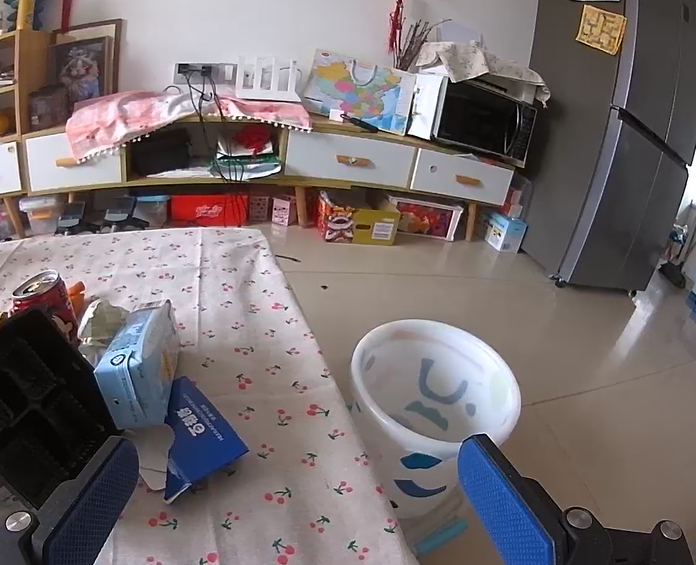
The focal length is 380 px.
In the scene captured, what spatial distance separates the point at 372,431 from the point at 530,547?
0.276 m

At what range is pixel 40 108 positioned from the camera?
89.9 cm

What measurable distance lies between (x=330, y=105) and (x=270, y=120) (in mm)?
333

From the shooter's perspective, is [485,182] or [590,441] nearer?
[590,441]

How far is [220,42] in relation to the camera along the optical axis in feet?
3.857

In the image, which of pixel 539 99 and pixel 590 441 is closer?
pixel 590 441

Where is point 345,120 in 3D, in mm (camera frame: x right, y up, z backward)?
(5, 583, -1294)

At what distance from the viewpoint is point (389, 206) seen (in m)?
1.472

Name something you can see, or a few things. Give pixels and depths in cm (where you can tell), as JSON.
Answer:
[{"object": "tray", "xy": [17, 408], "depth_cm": 15.5}, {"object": "fridge", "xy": [628, 140]}, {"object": "flat blue carton", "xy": [199, 439], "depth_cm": 22.0}, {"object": "white bin", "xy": [434, 408], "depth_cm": 49.7}]

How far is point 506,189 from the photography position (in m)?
1.525

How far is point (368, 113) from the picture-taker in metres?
1.396

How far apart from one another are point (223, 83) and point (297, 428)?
4.386 feet

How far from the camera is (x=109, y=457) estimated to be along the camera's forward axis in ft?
0.256

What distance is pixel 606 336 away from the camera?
1.205 m

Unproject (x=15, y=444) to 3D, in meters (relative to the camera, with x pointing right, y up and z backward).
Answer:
(-0.189, -0.088, -0.143)

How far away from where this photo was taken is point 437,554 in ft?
1.540

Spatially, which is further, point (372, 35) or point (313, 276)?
point (372, 35)

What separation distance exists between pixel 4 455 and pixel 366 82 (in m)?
1.546
